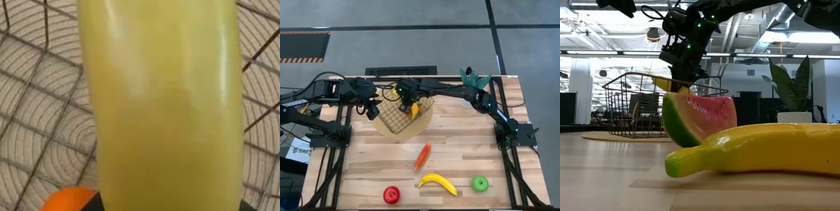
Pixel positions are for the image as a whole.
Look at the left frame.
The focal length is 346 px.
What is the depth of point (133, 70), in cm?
7.1
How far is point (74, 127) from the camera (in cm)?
22.4
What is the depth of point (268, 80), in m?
0.233
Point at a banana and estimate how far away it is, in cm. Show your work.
Location: (160, 113)
Edge pixels: (98, 148), (244, 136)
Size in the image = √((244 − 98)² + (148 − 136)²) = 146 px
Actual size ≈ 3.3 cm
Depth = focal length × actual size ÷ size in the image = 346 × 3.3 ÷ 146 = 7.8 cm
